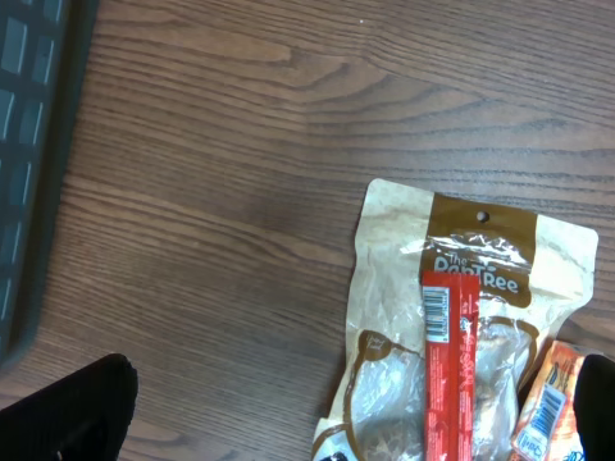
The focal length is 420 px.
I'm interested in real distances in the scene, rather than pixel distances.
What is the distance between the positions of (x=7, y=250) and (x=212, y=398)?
0.160 metres

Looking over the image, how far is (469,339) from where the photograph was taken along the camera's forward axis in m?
0.236

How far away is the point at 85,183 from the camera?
0.311 m

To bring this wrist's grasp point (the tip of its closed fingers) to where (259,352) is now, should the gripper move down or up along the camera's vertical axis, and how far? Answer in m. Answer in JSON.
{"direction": "down", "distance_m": 0.052}

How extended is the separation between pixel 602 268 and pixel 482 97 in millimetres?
139

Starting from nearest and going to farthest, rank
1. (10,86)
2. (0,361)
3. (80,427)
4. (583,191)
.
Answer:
(80,427), (10,86), (583,191), (0,361)

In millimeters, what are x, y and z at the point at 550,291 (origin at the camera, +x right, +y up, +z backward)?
(152, -38, -245)

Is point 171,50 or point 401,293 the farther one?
point 171,50

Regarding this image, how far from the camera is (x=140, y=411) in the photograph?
1.037 ft

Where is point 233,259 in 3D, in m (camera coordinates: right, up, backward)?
(-0.050, -0.020, -0.297)

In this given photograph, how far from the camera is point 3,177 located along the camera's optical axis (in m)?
0.244

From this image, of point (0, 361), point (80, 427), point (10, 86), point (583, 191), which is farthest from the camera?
point (0, 361)

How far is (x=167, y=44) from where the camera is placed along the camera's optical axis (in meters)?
0.295

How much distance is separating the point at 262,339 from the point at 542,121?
24.1 cm

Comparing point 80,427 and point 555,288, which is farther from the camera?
point 555,288

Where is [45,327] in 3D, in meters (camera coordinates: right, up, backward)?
(-0.191, -0.071, -0.323)

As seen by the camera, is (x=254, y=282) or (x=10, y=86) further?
(x=254, y=282)

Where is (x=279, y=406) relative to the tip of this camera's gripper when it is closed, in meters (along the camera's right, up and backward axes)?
(-0.027, -0.091, -0.203)

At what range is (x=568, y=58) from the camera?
9.94 inches

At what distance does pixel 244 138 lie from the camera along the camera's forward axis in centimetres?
29.0

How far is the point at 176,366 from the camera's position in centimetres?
30.9

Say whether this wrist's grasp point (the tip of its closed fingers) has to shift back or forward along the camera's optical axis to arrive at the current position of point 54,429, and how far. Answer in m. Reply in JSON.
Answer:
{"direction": "back", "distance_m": 0.020}

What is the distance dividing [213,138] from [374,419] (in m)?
0.218

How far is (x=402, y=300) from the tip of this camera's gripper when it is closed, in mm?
169

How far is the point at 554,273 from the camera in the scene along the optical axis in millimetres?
247

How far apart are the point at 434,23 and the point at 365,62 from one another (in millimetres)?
51

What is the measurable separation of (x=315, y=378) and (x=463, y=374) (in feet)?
0.340
